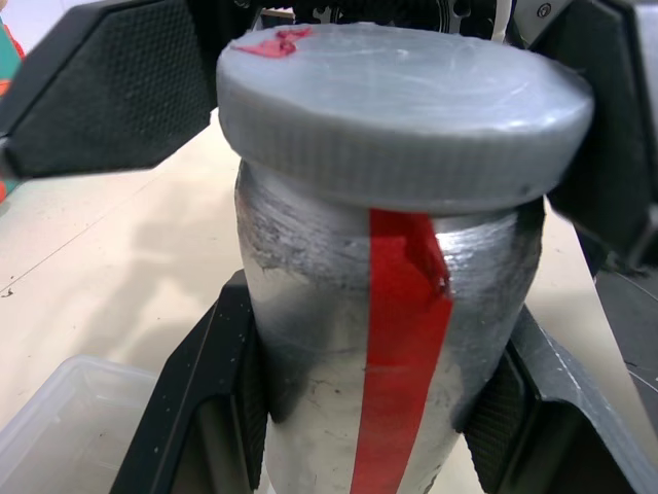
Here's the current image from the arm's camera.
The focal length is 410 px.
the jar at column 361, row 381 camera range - 2.3 in.
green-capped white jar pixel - Not in this picture.
